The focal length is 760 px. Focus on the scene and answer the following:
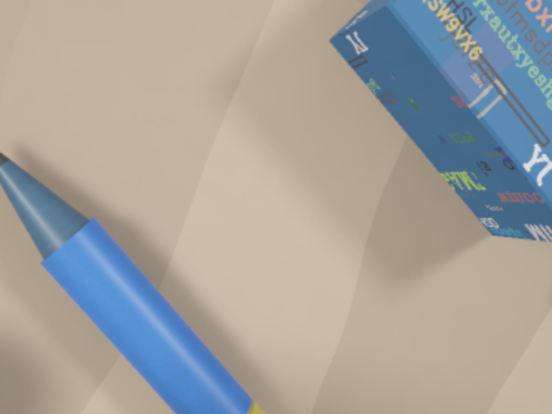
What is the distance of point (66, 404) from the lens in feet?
0.655

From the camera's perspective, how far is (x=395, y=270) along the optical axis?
22.3 centimetres

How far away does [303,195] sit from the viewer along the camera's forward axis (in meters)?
0.216

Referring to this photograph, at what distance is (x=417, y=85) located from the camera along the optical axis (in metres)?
0.194

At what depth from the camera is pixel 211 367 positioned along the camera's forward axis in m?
0.194

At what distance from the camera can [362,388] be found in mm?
221

